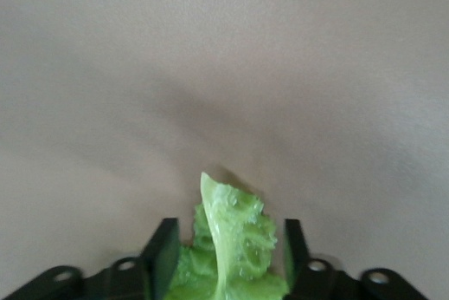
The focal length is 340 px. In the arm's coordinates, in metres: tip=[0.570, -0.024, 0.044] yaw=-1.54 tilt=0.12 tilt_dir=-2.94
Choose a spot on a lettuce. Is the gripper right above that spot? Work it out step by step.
Lettuce: pixel (231, 257)
Spot straight below the gripper: (231, 221)
Error right in the picture ≈ -0.002 m
Error up in the picture ≈ -0.027 m
Picture right, in the arm's axes = (cos(yaw), sin(yaw)) = (cos(-1.54), sin(-1.54)) = (0.031, -1.000)
Picture up, in the arm's axes = (-sin(yaw), cos(yaw)) = (1.000, 0.031)
Move = error right × picture right + error up × picture up = -0.002 × (0.031, -1.000) + (-0.027) × (1.000, 0.031) = (-0.027, 0.001) m
Goal = tip + move = (0.570, -0.024) + (-0.027, 0.001) = (0.543, -0.023) m
Distance to move = √((-0.027)² + 0.001²) = 0.027 m
Lined up (within 0.02 m)? 0.027 ≥ 0.02, so no
